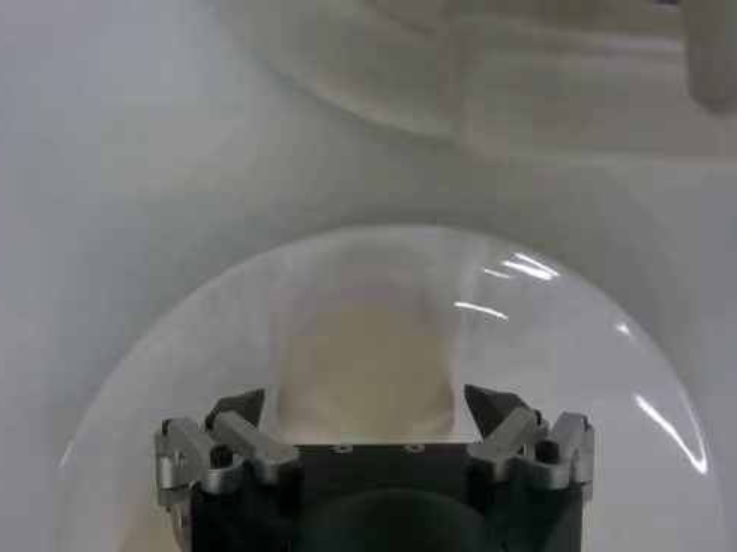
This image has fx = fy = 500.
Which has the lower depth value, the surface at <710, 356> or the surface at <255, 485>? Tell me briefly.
The surface at <255, 485> is closer.
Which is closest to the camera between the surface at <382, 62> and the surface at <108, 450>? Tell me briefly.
That's the surface at <108, 450>.
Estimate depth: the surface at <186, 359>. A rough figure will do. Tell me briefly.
0.21 metres, roughly.
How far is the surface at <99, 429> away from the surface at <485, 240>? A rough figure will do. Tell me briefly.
About 0.18 metres.
